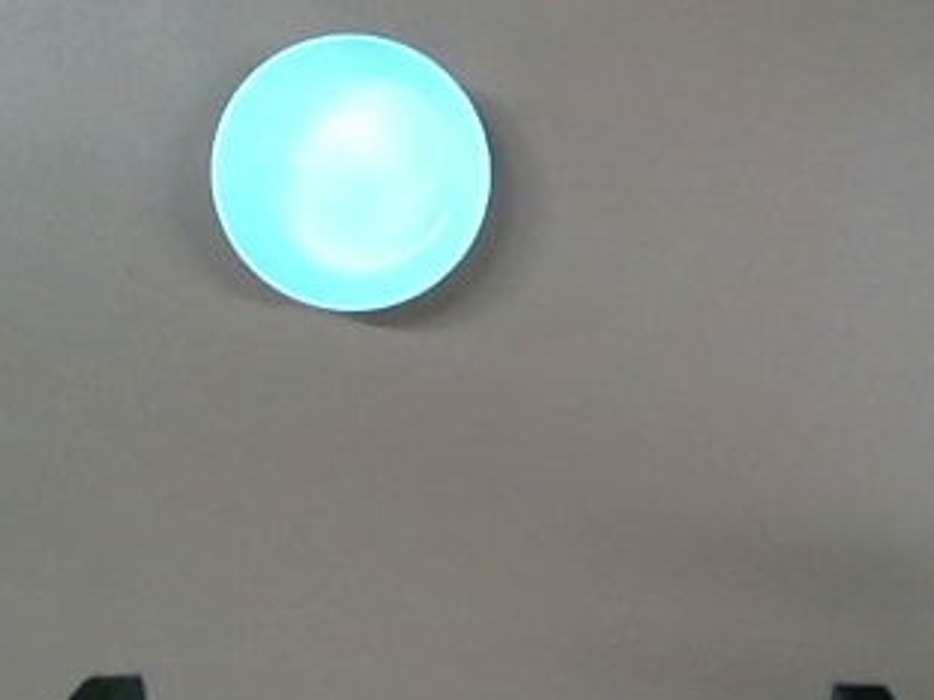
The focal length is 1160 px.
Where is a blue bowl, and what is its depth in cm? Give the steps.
Pixel: (351, 148)
Endpoints: (214, 173), (489, 173)
Apparent size = 489 - 214 = 275 px
Actual size ≈ 12.0 cm
Distance = focal length × actual size / apparent size = 1160 × 12.0 / 275 = 50.6 cm
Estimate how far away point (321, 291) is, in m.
0.520
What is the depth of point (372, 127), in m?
0.532
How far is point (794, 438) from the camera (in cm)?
56.1
